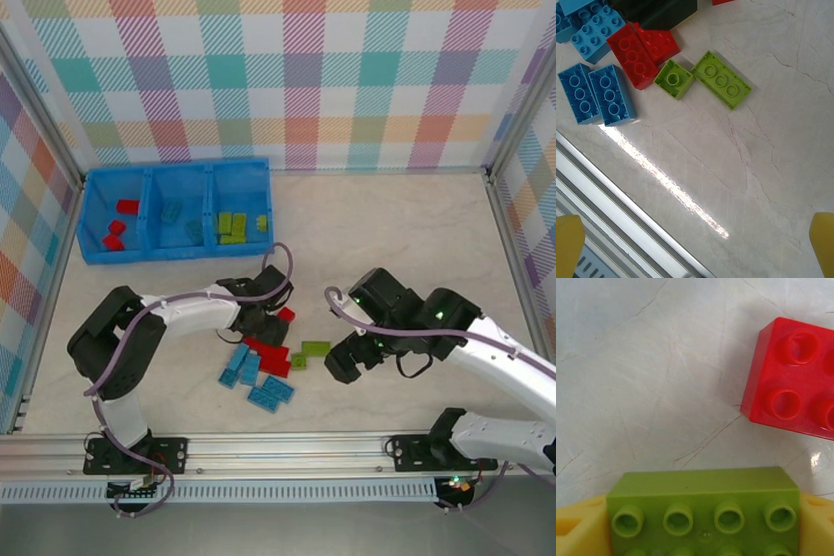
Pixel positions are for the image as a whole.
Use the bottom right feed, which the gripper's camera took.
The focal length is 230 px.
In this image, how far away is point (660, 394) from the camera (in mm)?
87

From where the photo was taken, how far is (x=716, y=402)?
0.283 feet

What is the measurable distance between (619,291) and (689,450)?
6.4cm

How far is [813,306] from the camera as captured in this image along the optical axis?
0.261ft

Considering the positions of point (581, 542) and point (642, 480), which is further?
point (642, 480)

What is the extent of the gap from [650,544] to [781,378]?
2.67 inches

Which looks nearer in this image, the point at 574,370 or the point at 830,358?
the point at 830,358

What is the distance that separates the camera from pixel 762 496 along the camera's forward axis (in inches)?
2.84

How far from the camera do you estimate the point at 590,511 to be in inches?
2.88

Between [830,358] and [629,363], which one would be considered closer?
[830,358]

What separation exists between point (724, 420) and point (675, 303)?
1.82 inches

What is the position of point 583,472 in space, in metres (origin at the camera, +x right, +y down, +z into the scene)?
(-0.045, 0.023, 0.093)

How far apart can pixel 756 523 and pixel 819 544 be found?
0.061 feet

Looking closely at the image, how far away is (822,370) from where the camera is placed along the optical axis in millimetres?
65

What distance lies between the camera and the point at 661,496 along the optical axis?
0.074 meters

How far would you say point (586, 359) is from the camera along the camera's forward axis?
0.085 metres

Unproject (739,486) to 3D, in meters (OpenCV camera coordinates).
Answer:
(0.015, 0.023, 0.076)
